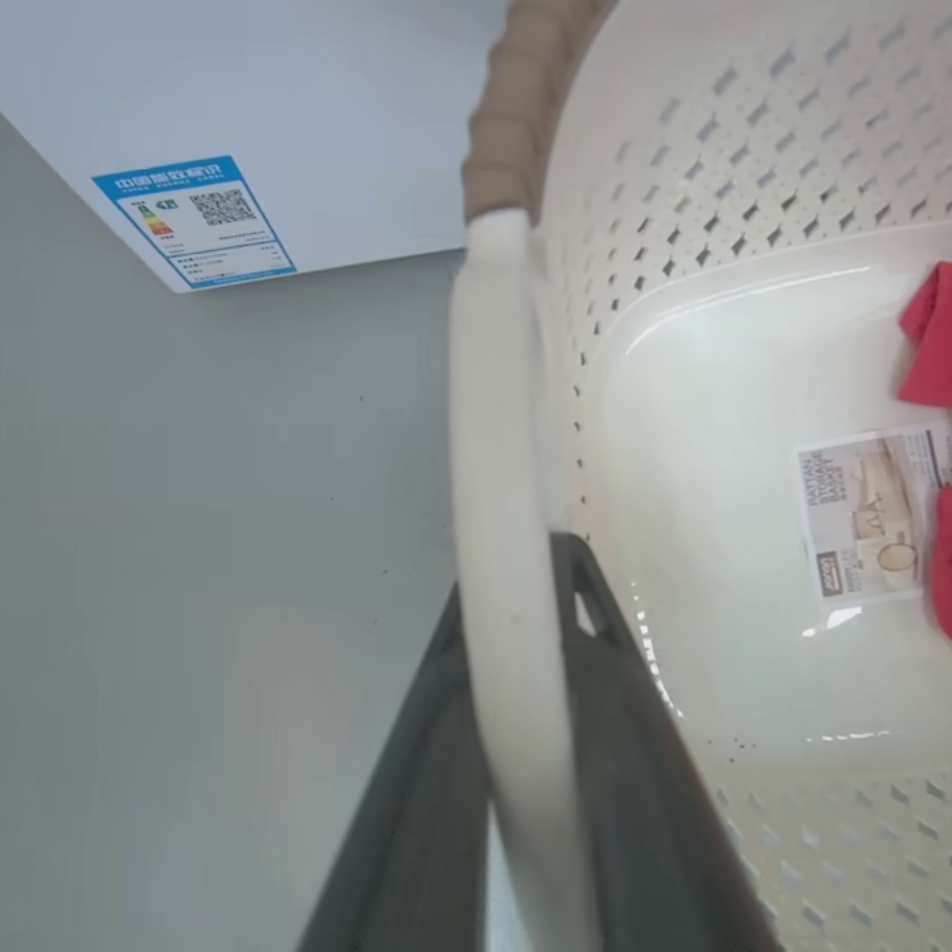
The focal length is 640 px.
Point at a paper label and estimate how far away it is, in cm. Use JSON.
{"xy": [875, 474], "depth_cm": 24.5}
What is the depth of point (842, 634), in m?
0.244
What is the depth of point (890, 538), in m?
0.243
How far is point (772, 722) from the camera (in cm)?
23.7
